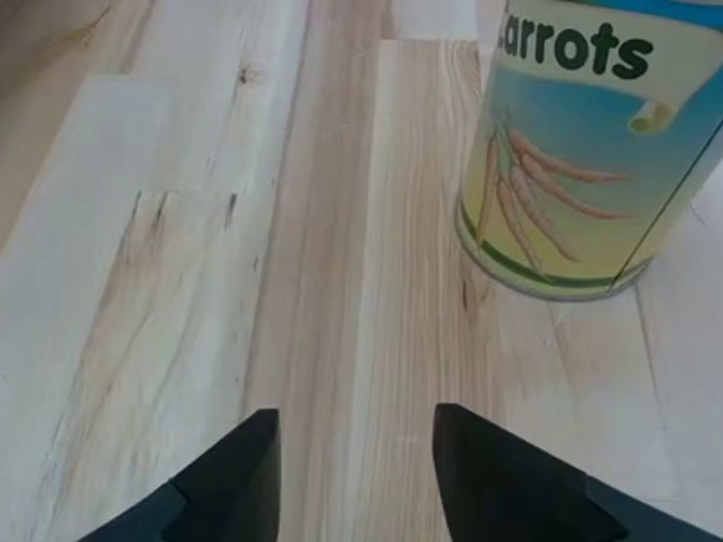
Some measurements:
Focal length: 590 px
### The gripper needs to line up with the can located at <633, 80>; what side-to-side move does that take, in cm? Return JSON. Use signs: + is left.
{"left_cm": -6.1}

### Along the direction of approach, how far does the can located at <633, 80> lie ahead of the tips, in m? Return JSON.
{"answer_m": 0.039}

